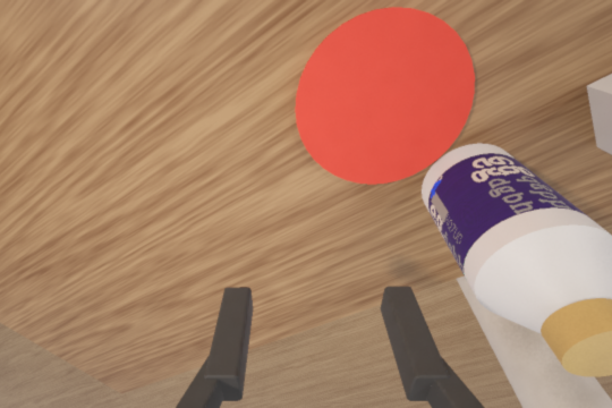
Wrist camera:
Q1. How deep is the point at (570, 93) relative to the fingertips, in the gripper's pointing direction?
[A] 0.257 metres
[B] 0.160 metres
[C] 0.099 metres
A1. [C]

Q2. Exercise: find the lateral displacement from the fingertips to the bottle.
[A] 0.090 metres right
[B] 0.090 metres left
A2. [A]

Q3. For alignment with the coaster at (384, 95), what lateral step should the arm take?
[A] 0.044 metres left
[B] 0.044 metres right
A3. [B]

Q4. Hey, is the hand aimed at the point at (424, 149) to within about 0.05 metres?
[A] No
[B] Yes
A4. [A]

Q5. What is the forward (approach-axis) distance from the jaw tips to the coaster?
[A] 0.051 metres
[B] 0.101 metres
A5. [B]

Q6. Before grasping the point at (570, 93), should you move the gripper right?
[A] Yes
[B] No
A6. [A]

